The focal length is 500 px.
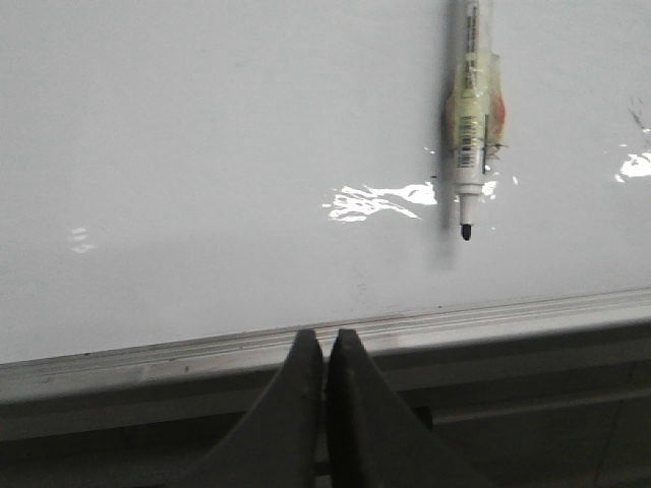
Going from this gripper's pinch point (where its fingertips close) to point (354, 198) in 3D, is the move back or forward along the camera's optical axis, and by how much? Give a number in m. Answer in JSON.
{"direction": "forward", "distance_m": 0.140}

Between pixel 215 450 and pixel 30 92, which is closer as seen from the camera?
pixel 215 450

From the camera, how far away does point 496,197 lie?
260 millimetres

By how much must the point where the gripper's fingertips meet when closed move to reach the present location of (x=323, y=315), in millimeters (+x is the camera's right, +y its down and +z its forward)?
(-1, 14, 141)

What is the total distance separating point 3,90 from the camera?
247 mm

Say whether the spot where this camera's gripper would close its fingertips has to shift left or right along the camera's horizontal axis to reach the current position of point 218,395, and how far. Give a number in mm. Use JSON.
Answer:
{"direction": "left", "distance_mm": 54}

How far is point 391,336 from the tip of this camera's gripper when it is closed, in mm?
147

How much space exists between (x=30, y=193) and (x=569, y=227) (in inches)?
10.69

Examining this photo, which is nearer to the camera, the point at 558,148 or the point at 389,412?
the point at 389,412

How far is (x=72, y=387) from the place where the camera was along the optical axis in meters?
0.24

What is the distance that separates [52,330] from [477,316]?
21.4cm

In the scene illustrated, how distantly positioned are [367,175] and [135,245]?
0.399ft

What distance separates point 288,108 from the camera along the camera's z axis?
25.5cm

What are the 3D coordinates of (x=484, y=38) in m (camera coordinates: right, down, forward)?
(0.073, -0.086, 0.233)

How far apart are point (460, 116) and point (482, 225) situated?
0.06m

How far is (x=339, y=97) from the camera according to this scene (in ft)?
0.84

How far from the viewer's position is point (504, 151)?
0.26 m

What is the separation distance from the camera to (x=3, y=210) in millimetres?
248

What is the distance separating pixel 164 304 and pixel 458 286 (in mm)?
150

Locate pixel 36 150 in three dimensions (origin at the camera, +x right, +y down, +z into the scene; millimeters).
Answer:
(-142, -36, 248)

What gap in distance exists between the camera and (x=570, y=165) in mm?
261

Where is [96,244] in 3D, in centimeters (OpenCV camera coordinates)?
(-11.4, 1.0, 25.0)

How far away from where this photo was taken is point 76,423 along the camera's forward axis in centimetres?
25.2

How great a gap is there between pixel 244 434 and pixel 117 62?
0.23 m

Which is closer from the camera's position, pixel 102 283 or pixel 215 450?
pixel 215 450
